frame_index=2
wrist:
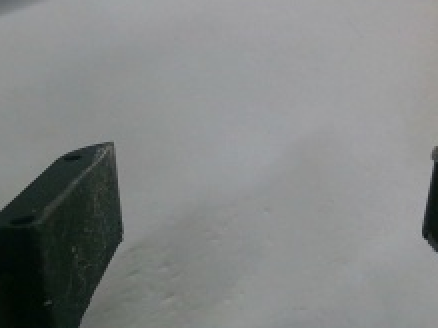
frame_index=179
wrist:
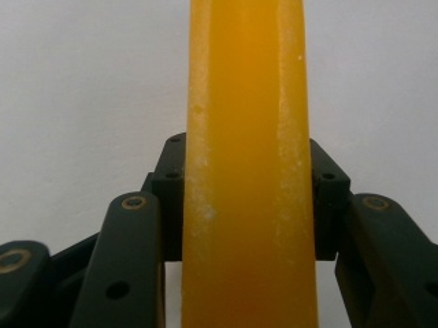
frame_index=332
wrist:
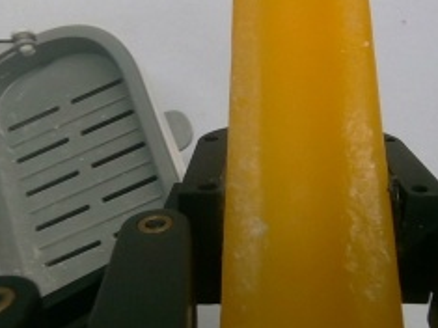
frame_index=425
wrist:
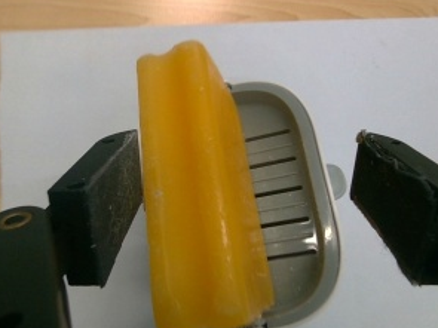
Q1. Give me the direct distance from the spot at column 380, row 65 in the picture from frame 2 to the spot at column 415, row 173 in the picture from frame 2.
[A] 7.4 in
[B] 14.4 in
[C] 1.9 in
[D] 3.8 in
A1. C

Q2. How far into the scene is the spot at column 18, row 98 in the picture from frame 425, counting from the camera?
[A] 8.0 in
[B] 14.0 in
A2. A

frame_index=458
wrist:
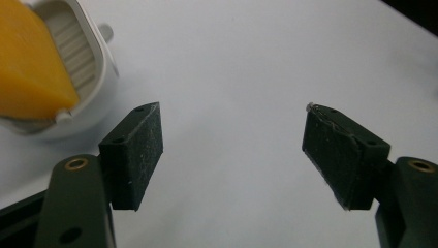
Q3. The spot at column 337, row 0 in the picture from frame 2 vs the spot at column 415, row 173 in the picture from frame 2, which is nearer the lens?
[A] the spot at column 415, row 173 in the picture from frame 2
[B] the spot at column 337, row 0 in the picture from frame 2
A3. A

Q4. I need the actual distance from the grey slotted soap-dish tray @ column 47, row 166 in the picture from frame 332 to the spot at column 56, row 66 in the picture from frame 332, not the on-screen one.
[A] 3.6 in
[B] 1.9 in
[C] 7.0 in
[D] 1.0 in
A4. B

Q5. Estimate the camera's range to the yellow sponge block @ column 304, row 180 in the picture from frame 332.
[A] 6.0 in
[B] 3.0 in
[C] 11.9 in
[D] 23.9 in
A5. B

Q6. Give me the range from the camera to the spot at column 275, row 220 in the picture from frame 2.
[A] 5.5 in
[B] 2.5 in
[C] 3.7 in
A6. A

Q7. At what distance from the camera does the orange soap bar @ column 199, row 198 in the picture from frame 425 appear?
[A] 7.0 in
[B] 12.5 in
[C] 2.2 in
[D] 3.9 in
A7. D

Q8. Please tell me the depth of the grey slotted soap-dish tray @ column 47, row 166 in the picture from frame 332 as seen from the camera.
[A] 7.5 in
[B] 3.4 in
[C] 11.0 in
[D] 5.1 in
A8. A

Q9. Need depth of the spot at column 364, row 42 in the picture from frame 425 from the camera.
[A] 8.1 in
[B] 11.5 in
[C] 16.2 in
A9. B

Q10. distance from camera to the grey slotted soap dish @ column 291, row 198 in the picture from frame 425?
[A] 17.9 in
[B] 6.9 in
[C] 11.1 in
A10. B

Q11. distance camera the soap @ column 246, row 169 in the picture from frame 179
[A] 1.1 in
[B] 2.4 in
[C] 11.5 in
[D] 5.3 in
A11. B

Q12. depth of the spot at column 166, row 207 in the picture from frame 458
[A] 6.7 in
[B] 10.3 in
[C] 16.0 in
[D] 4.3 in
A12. A

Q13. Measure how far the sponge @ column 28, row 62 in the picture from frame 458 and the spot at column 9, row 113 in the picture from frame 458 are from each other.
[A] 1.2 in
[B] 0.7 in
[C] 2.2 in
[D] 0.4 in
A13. A

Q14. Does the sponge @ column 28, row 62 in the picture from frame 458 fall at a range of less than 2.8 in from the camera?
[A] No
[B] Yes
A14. A

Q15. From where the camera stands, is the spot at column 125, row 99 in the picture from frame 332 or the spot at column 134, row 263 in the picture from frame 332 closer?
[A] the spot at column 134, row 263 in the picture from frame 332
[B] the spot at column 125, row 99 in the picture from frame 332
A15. A

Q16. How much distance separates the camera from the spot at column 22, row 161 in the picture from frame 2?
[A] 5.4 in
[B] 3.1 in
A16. A

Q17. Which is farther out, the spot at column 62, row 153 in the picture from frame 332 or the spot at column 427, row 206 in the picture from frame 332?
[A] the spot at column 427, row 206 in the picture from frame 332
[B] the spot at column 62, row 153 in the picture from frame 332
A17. B

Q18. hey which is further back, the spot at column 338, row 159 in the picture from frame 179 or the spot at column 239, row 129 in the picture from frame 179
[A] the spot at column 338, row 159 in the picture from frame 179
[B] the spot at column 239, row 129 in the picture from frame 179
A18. A

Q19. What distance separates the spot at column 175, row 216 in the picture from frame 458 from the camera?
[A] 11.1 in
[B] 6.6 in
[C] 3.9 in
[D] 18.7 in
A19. B

